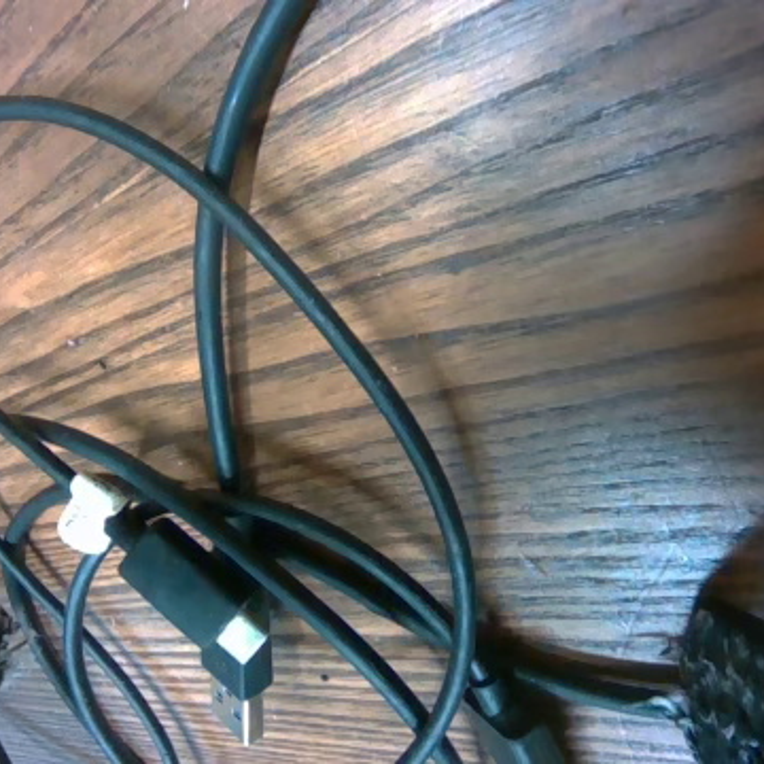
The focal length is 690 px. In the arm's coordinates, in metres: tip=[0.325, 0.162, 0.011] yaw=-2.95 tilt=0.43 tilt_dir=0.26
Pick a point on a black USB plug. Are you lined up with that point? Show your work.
Black USB plug: pixel (187, 582)
Going straight down, the gripper lands at: (411, 538)
Gap right in the picture: about -0.033 m
Gap up in the picture: about -0.009 m
Picture right, in the arm's axes = (cos(yaw), sin(yaw)) = (cos(-2.95), sin(-2.95)) = (-0.982, -0.190)
Picture up, in the arm's axes = (-sin(yaw), cos(yaw)) = (0.190, -0.982)
Move = gap right * picture right + gap up * picture up = -0.033 * (-0.982, -0.190) + (-0.009) * (0.190, -0.982) = (0.031, 0.015) m
Goal = tip + move = (0.325, 0.162) + (0.031, 0.015) = (0.356, 0.177) m
Distance to move = sqrt(0.031^2 + 0.015^2) = 0.034 m
Lined up (within 0.02 m)? 0.034 >= 0.02, so no
